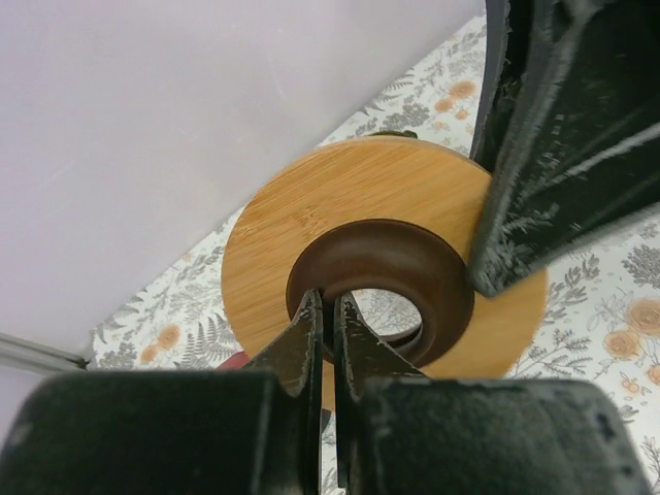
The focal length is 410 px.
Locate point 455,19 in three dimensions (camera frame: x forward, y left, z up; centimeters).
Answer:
(72.8, -21.6, 41.7)

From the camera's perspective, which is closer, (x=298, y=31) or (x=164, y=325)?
(x=298, y=31)

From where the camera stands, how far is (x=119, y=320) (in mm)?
683

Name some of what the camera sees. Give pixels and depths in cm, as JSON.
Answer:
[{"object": "dark brown funnel", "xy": [361, 253], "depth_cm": 13.2}]

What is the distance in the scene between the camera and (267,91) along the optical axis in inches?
24.17

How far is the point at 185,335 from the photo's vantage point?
0.61 meters

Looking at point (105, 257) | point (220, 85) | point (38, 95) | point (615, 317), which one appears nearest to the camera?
point (615, 317)

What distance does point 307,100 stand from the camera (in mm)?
662

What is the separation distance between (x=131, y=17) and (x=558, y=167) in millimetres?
525

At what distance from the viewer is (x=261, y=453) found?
0.112 ft

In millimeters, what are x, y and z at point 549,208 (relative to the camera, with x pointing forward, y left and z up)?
(119, -63, 12)

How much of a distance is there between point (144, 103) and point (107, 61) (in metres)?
0.06

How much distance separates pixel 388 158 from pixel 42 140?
1.741 feet

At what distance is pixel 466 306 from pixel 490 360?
0.088 ft

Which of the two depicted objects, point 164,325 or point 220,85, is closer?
point 220,85

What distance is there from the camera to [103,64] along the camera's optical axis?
478mm

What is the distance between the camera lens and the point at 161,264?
0.69 m

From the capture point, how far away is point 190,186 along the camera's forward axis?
2.083 feet
